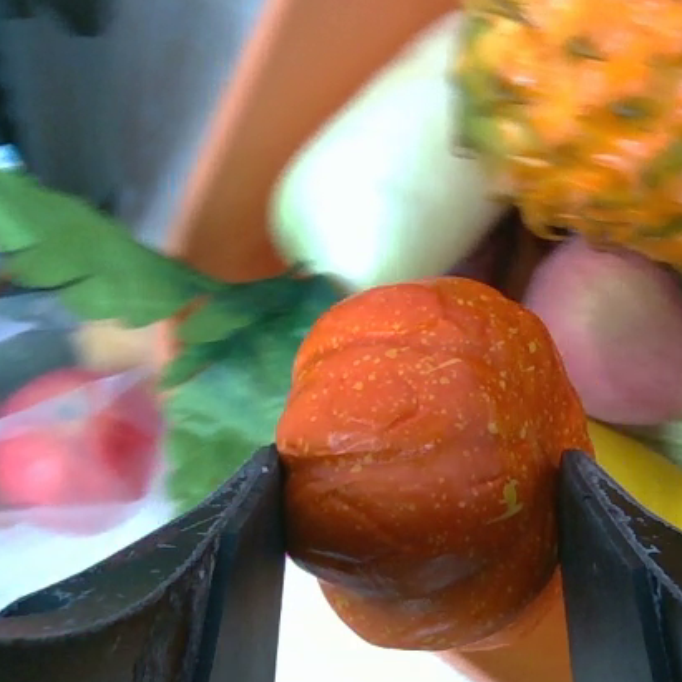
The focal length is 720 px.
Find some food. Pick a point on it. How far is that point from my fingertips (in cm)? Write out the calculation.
Where the fingertips would meet: at (430, 462), depth ≈ 14.9 cm
Food: at (432, 420), depth ≈ 12.5 cm
Ahead = object depth - fingertip depth = 12.5 - 14.9 = -2.4 cm
Right of the fingertips ≈ 0.1 cm
Down from the fingertips ≈ -1.1 cm
Straight-line distance = sqrt(ahead^2 + right^2 + down^2) = sqrt((-2.4)^2 + 0.1^2 + (-1.1)^2) = 2.6 cm
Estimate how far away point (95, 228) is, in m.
0.187
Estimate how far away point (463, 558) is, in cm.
12.4
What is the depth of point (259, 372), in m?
0.225
